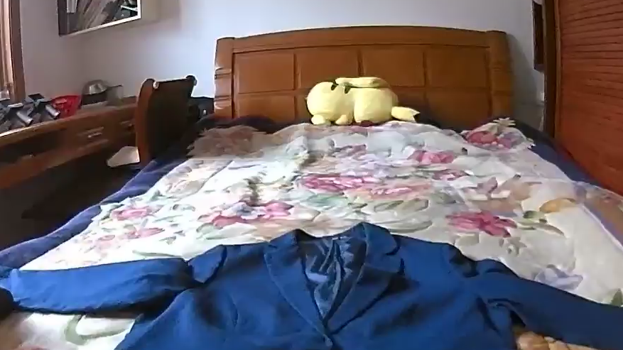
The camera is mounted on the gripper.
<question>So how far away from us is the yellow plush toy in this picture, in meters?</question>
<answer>1.7</answer>
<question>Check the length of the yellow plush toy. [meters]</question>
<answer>0.4</answer>
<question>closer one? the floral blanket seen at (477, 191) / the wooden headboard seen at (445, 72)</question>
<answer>floral blanket</answer>
